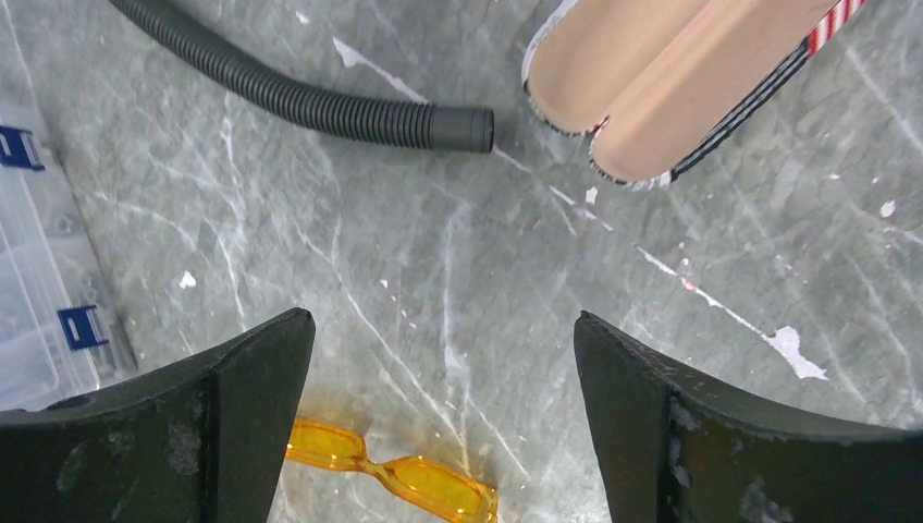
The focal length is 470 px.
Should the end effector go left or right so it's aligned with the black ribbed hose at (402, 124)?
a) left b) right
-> a) left
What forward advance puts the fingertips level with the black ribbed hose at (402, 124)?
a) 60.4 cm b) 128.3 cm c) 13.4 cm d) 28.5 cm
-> c) 13.4 cm
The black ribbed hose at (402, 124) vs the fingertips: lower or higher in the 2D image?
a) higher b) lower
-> a) higher
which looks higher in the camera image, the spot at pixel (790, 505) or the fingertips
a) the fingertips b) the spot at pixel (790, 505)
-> a) the fingertips
